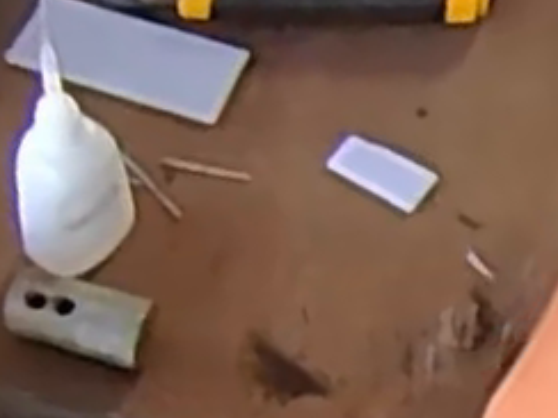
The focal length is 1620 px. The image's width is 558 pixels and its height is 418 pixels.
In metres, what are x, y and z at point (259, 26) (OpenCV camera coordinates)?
(-0.008, -0.074, 0.655)

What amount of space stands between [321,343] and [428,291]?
46 millimetres

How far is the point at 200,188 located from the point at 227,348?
72 millimetres

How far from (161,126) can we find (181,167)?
2.1 cm

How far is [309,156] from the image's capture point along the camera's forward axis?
0.62 meters

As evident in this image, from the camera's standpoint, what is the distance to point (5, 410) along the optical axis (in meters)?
0.54

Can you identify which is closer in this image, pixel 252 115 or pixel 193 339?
pixel 193 339

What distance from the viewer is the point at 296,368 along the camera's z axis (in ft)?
1.87

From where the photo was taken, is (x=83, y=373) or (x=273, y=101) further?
(x=273, y=101)

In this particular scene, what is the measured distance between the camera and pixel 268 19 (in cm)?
65.6

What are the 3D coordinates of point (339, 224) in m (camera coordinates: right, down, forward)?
(0.023, 0.006, 0.606)

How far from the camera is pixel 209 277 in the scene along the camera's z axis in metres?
0.58

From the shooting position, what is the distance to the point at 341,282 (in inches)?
23.21

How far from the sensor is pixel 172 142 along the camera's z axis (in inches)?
24.69

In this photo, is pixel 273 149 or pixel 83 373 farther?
pixel 273 149

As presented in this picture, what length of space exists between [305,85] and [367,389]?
0.14 meters

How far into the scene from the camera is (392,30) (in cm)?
65.7

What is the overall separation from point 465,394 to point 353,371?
40mm

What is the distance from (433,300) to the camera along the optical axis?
23.09 inches

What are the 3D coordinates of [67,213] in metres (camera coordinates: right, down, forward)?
(-0.074, 0.002, 0.563)

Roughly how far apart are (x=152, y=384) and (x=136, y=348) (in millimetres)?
14
